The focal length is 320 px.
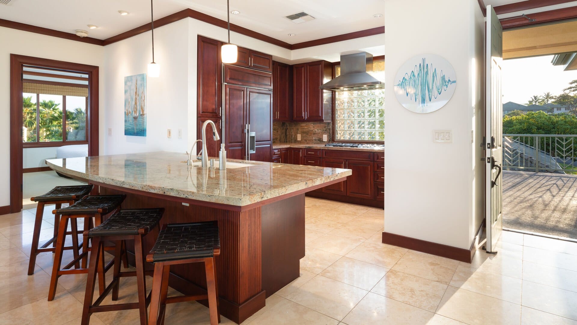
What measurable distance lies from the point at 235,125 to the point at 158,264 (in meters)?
3.23

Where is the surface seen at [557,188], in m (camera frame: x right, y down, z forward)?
(4.80, 0.47, 5.75)

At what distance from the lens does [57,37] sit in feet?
15.3

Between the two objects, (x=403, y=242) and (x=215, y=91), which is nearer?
(x=403, y=242)

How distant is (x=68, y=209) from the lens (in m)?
2.12

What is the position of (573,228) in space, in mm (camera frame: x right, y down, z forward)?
(3333, 772, 3760)

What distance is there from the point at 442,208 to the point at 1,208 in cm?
538

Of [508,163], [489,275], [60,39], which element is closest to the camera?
[489,275]

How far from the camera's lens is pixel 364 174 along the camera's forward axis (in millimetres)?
4781

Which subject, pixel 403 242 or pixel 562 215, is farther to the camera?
pixel 562 215

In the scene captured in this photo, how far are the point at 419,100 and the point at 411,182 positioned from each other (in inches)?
30.6

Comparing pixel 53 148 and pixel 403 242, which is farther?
pixel 53 148

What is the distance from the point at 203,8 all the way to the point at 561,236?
472 cm

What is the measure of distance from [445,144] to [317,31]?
2726mm

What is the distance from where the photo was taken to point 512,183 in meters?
6.47

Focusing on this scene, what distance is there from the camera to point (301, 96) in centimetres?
582

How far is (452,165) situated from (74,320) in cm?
303

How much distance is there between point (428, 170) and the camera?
2984 mm

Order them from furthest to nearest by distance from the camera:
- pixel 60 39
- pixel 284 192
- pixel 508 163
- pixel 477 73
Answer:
pixel 508 163, pixel 60 39, pixel 477 73, pixel 284 192

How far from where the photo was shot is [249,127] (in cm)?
479

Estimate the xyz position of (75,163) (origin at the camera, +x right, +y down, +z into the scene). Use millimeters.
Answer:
(-1767, 9, 2662)

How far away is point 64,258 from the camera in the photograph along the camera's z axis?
293cm

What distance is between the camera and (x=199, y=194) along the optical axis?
152 centimetres
